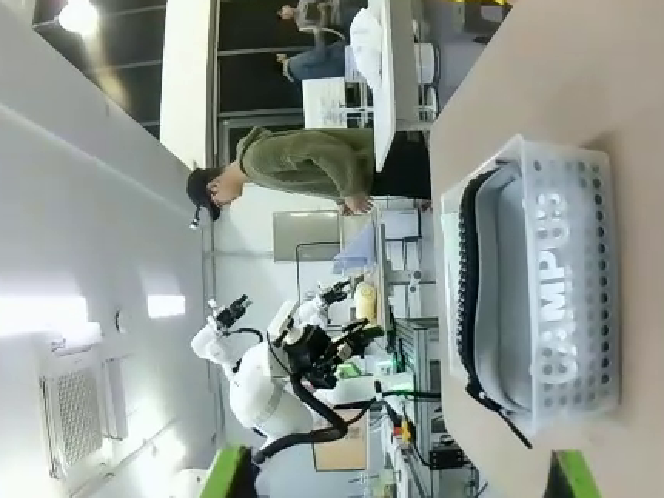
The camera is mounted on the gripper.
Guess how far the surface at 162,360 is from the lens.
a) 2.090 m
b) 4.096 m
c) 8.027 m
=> b) 4.096 m
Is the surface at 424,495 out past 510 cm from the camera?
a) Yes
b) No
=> b) No
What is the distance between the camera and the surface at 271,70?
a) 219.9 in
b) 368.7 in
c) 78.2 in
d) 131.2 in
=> a) 219.9 in
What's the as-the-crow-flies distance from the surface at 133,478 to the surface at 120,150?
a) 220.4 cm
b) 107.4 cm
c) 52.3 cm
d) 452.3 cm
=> a) 220.4 cm
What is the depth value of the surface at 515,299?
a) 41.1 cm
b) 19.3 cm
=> a) 41.1 cm
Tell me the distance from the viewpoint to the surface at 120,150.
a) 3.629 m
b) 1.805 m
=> a) 3.629 m
